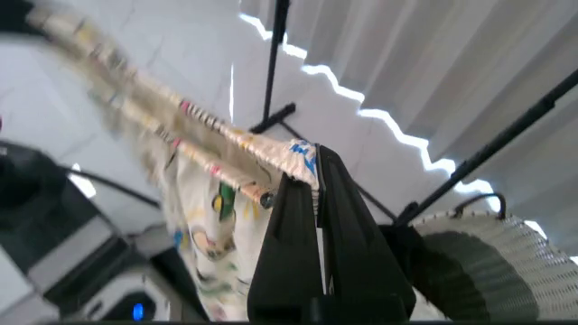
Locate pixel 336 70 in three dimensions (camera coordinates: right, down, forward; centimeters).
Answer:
(26.6, -49.5, 158.4)

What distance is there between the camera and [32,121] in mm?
1184

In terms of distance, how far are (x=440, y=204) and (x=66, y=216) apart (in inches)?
52.17

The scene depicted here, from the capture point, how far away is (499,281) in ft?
2.913

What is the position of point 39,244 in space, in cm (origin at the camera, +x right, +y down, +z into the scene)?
(-42.0, 13.9, 48.7)

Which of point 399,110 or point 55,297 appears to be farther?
point 399,110

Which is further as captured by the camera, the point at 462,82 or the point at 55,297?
the point at 462,82

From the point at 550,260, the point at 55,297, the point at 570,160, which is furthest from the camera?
the point at 570,160

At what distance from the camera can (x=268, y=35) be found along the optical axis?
1.724 metres

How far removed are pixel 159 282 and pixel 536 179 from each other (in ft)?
4.551

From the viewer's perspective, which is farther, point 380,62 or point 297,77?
point 297,77

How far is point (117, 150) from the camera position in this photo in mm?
1187

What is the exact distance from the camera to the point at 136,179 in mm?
1130

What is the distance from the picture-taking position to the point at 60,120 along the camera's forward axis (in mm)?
1210

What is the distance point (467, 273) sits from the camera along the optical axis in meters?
0.970

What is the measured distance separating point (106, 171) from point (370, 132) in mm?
1184

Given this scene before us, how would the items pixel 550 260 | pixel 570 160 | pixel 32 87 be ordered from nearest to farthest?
pixel 550 260, pixel 570 160, pixel 32 87

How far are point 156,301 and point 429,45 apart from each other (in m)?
1.283

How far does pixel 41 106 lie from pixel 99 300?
3.736 ft

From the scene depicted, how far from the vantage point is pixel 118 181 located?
3.647 ft

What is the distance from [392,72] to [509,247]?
2.807 ft

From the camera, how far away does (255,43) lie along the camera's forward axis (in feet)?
5.510

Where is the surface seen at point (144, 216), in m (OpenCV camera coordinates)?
(-0.520, 0.197, 1.055)
